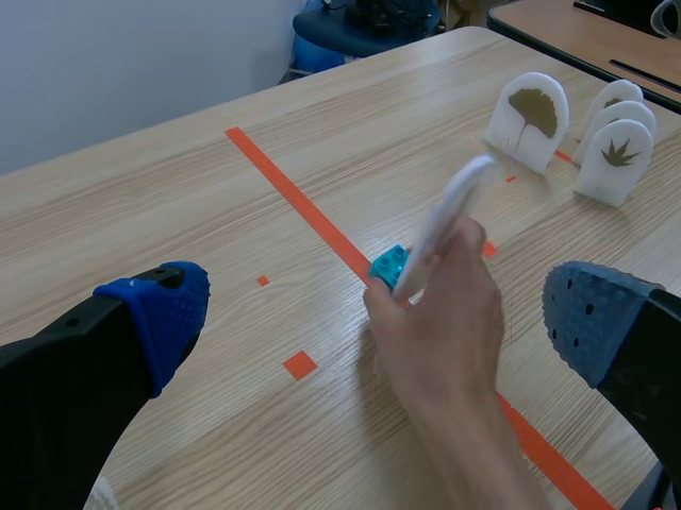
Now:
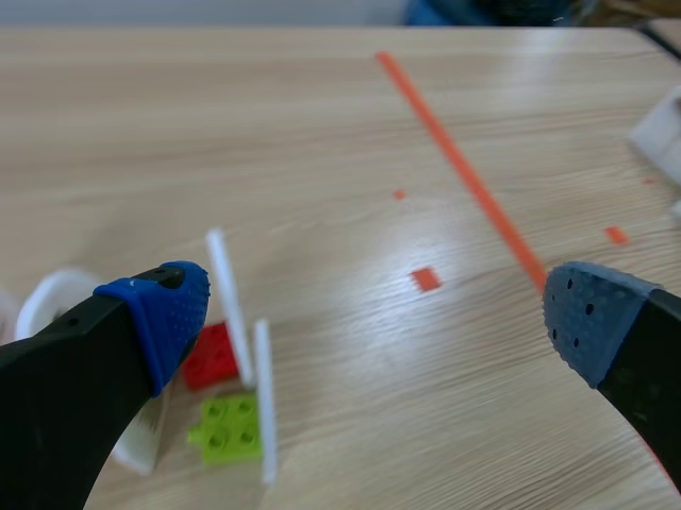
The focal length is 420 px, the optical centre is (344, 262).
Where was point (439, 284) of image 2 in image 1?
[313, 366]
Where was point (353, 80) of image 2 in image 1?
[203, 169]
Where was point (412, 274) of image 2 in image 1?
[284, 365]
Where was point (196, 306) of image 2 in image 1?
on the gripper
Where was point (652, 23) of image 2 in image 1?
[491, 13]
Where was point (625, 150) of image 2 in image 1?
[484, 153]
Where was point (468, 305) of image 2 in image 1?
[346, 378]
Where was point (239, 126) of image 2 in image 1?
[91, 260]
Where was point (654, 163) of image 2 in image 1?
[514, 157]
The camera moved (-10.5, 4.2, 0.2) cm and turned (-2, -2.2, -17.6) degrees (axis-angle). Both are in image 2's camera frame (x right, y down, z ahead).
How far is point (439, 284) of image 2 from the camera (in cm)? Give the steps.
Same point in image 1: (313, 366)
Lens distortion: small
Without the rotation = (313, 366) rotated by (2, 2.2, 17.6) degrees = (302, 339)
Disparity in x = 302 − 439 = -137 px
Pixels from centre = 302 − 344 = -42 px
Depth = (focal length × move right − pixels from centre × move ahead) ÷ disparity = (420 × (-10.5) − (-42) × 0.2) ÷ (-137) = (-4410 − (-8.4)) ÷ (-137) = -4401.6 ÷ (-137) = 32.1 cm
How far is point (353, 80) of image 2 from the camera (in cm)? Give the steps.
Same point in image 1: (203, 169)
Lens distortion: small
Without the rotation = (203, 169) rotated by (2, 2.2, 17.6) degrees = (256, 119)
Disparity in x = 256 − 353 = -97 px
Pixels from centre = 256 − 344 = -88 px
Depth = (focal length × move right − pixels from centre × move ahead) ÷ disparity = (420 × (-10.5) − (-88) × 0.2) ÷ (-97) = (-4410 − (-17.6)) ÷ (-97) = -4392.4 ÷ (-97) = 45.3 cm
